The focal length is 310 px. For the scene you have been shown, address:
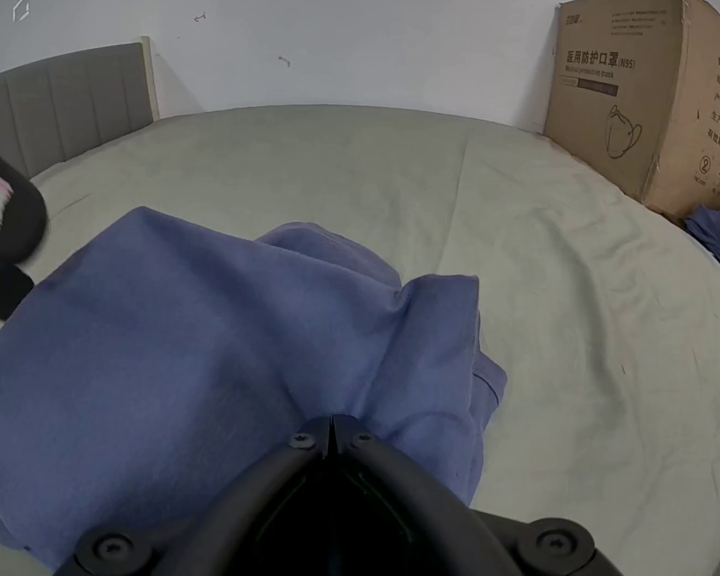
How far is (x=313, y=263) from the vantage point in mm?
143

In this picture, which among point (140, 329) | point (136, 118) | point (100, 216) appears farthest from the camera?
point (136, 118)

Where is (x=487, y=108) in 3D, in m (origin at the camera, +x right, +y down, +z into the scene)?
(0.449, -0.612, 0.903)

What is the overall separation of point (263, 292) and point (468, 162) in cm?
41.0

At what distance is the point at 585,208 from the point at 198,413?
0.465m

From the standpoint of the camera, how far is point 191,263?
14.4 cm

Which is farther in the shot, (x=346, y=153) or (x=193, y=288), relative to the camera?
(x=346, y=153)

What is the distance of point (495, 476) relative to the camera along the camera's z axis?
0.105 m

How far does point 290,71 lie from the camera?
2.944 feet

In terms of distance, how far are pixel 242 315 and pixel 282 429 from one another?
5.5cm

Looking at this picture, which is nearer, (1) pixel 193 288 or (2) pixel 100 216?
(1) pixel 193 288

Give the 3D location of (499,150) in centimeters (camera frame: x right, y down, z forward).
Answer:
(27.3, -26.2, 52.8)

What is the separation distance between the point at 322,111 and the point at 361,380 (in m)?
0.851

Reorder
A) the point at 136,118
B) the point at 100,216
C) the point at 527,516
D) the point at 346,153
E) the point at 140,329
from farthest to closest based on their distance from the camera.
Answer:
1. the point at 136,118
2. the point at 346,153
3. the point at 100,216
4. the point at 140,329
5. the point at 527,516

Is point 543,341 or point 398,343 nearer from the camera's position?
point 398,343

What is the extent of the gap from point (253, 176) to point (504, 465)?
0.366 metres

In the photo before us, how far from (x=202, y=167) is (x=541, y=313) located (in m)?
0.440

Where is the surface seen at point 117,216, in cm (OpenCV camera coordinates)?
(-26.5, -8.0, 26.7)

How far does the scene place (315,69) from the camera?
891mm

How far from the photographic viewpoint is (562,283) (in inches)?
8.18

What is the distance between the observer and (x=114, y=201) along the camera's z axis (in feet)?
0.987

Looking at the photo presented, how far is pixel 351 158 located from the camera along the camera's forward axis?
0.405 meters

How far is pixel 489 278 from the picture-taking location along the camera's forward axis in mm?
207
